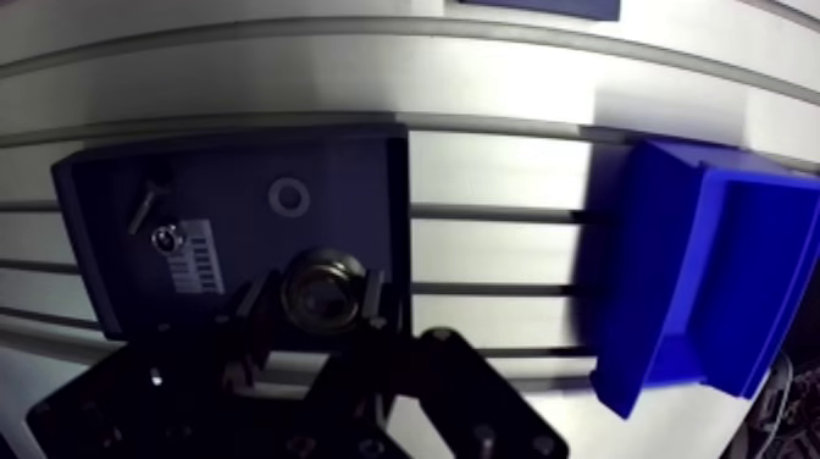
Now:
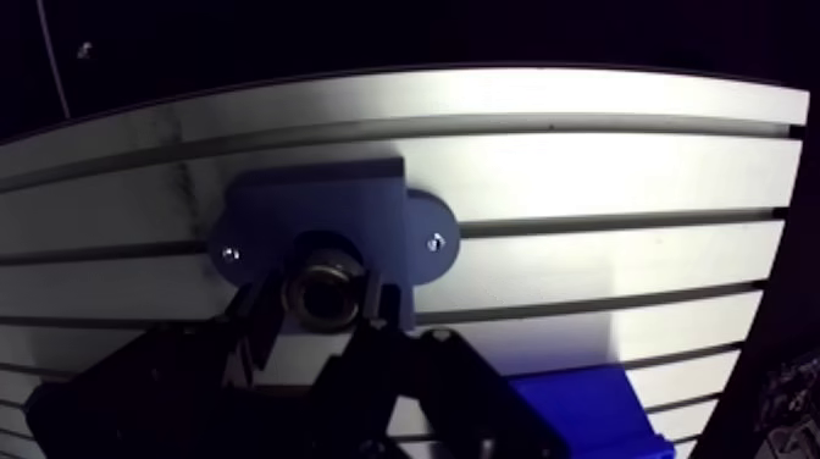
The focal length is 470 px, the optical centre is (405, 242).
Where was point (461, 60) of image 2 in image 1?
out of view
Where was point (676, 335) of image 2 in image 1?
[791, 134]
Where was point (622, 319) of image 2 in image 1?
[754, 98]
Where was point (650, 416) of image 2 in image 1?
hidden
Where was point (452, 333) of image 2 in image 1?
on the gripper
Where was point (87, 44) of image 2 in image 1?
out of view
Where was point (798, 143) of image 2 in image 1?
out of view
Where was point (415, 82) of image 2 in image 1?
out of view
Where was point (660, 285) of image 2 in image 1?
[780, 71]
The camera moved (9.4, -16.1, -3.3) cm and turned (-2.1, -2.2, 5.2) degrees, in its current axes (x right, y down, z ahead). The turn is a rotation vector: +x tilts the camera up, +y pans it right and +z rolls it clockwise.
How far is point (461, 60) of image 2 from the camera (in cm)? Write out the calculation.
Same point in image 1: out of view, so can't triangulate
Depth ≈ 18.2 cm
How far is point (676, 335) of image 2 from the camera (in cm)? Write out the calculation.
Same point in image 1: (791, 134)
Lens distortion: too large to triangulate
Depth ≈ 24.8 cm
